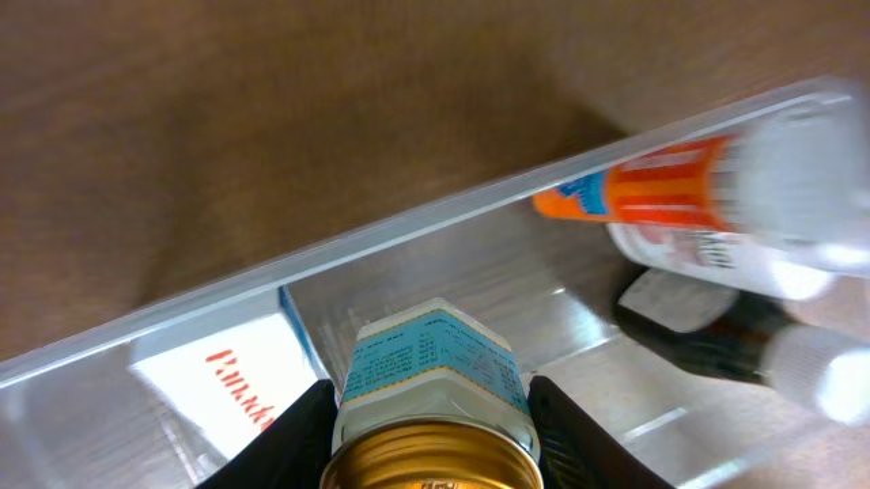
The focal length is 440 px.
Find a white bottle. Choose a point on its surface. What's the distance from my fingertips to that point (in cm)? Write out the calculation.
Where the fingertips would meet: pixel (431, 401), depth ≈ 9.5 cm
White bottle: pixel (723, 258), depth ≈ 17.5 cm
Forward = object depth - fingertip depth = 17.5 - 9.5 = 8.0 cm
Right of the fingertips ≈ 11.6 cm
Down from the fingertips ≈ -2.8 cm
Straight-line distance = √(forward² + right² + down²) = √(8.0² + 11.6² + (-2.8)²) = 14.4 cm
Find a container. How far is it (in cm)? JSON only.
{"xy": [766, 178], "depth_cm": 10.3}
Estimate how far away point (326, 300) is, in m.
0.229
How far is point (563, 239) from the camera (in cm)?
24.7
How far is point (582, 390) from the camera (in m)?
0.265
